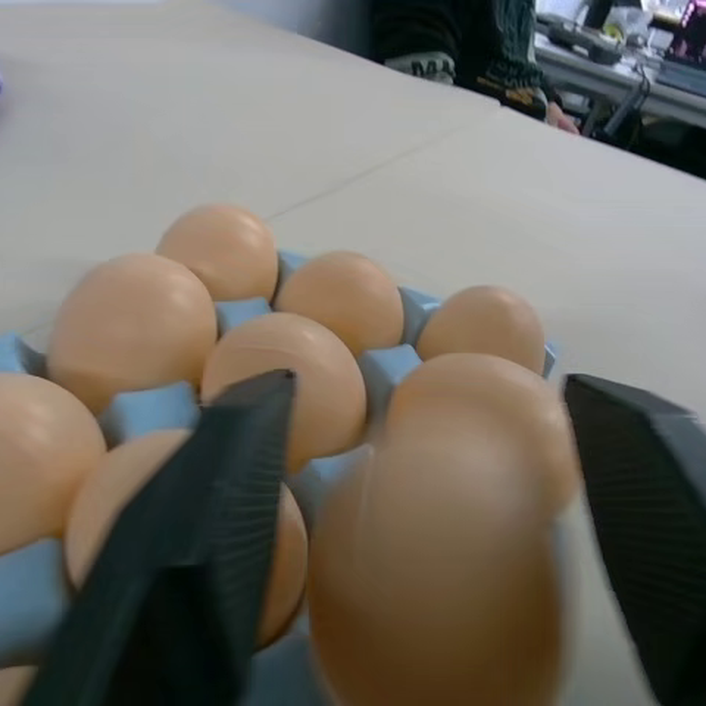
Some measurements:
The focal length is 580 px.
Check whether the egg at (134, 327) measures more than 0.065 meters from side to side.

no

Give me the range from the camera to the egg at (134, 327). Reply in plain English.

The camera sees the egg at (134, 327) at a depth of 0.151 meters.

